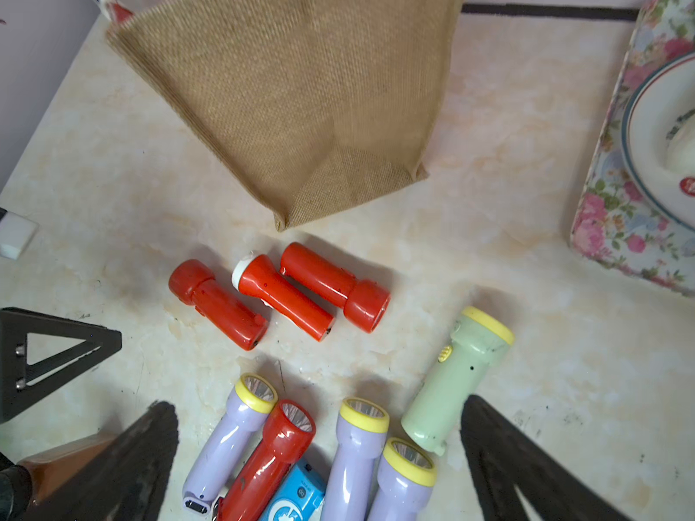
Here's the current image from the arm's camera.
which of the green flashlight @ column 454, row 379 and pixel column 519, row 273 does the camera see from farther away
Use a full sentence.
As for the green flashlight @ column 454, row 379 and pixel column 519, row 273, the farther away is pixel column 519, row 273.
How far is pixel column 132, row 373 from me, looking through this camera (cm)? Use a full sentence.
Pixel column 132, row 373 sits 34.4 cm from the camera.
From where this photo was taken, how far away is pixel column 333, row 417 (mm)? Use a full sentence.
Pixel column 333, row 417 has a depth from the camera of 308 mm.
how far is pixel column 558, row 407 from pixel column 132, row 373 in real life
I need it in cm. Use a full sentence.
Pixel column 132, row 373 and pixel column 558, row 407 sit about 46.2 cm from each other.
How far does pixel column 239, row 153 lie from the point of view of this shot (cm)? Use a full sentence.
Pixel column 239, row 153 appears at a camera distance of 22.7 cm.
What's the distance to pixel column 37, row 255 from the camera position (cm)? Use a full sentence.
Measured from the camera, pixel column 37, row 255 is 40.2 cm away.
